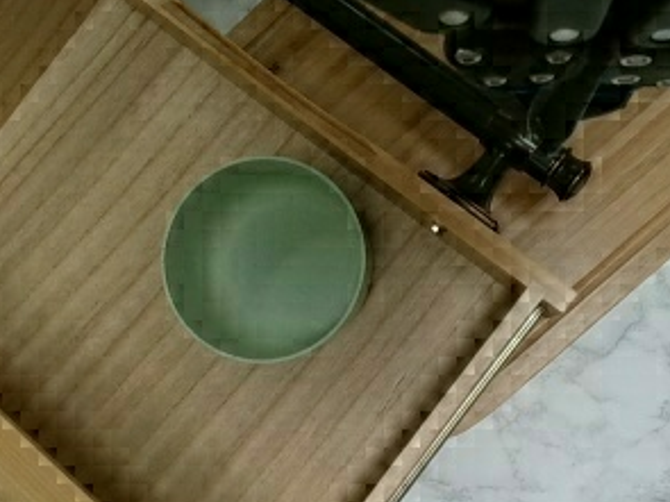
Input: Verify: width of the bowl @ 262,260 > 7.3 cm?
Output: yep
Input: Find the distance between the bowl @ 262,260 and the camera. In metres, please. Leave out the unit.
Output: 0.419
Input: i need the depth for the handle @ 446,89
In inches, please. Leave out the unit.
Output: 14.5
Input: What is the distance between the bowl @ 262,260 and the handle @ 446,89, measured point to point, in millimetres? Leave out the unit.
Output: 149
